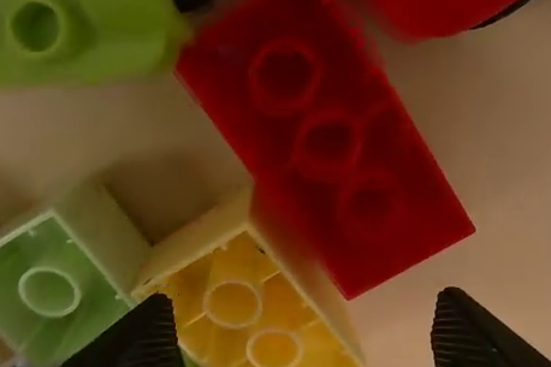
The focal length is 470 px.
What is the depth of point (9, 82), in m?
0.075
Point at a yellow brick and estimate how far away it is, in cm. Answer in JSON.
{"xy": [255, 317], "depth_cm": 10.9}
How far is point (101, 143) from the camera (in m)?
0.119
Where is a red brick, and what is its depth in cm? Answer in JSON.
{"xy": [324, 137], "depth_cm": 9.6}
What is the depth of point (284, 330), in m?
0.111
